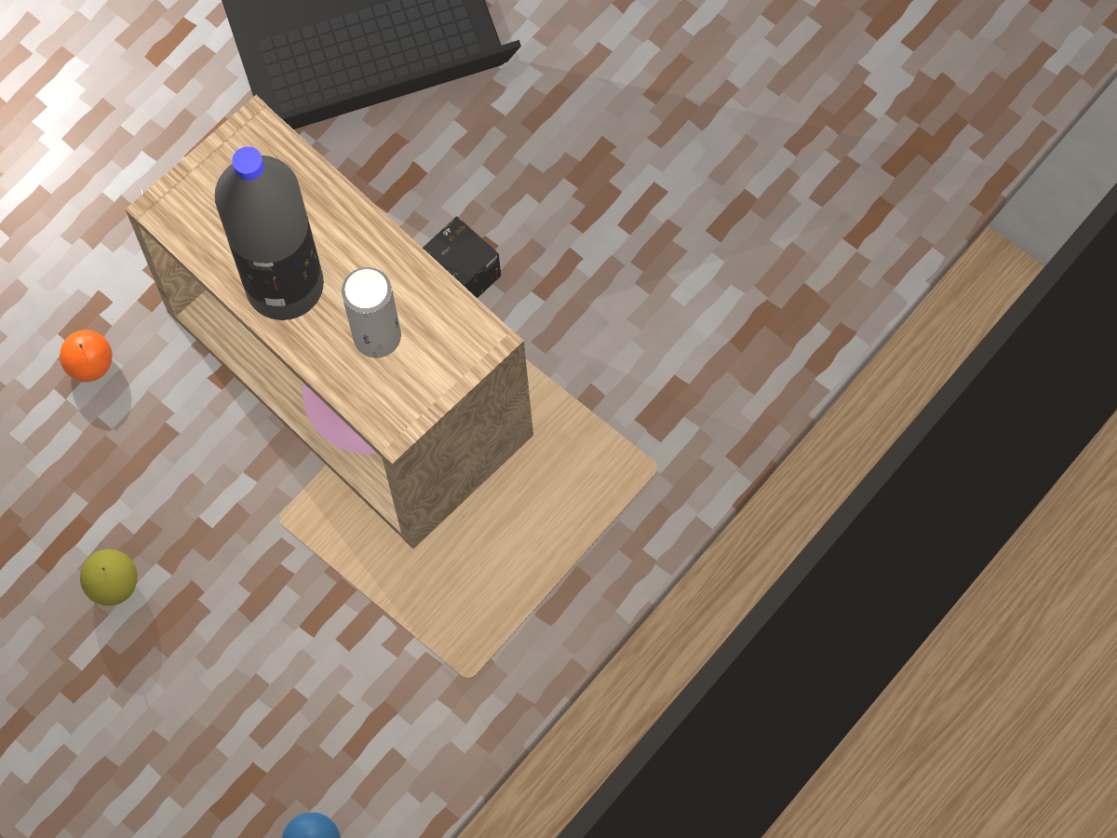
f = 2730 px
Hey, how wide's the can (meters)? To grasp the can, the gripper must open about 0.05 metres.
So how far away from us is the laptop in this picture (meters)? Relative to the camera, the laptop sits at a depth of 3.46 metres.
